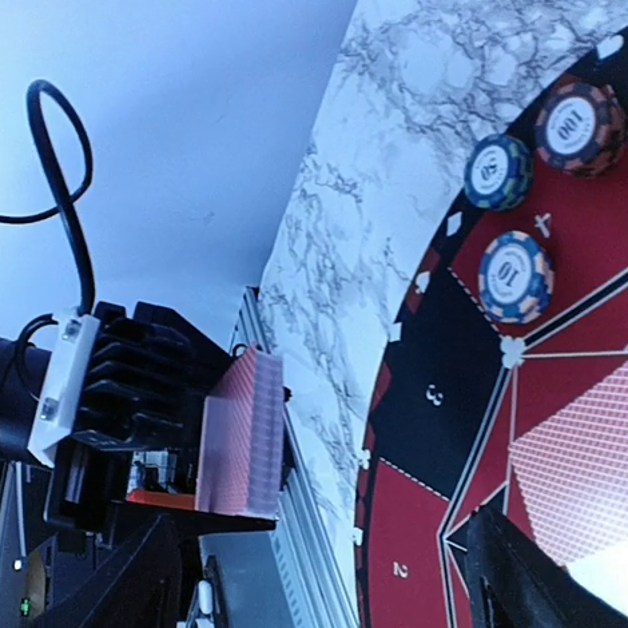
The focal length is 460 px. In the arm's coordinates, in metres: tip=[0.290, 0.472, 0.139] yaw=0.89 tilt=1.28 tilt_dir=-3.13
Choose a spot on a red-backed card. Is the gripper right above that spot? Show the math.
Red-backed card: at (616, 466)
Spot straight below the gripper: (615, 486)
Error right in the image ≈ 0.002 m
Error up in the image ≈ 0.008 m
Image right, in the arm's axes = (cos(yaw), sin(yaw)) = (cos(0.89), sin(0.89)) = (0.629, 0.777)
Image up, in the arm's axes = (-sin(yaw), cos(yaw)) = (-0.777, 0.629)
Move = error right × image right + error up × image up = 0.002 × (0.629, 0.777) + 0.008 × (-0.777, 0.629) = (-0.005, 0.007) m
Goal = tip + move = (0.290, 0.472) + (-0.005, 0.007) = (0.285, 0.479) m
Length of the move = √((-0.005)² + 0.007²) = 0.009 m
Lined up (within 0.02 m)? 0.009 < 0.02, so yes
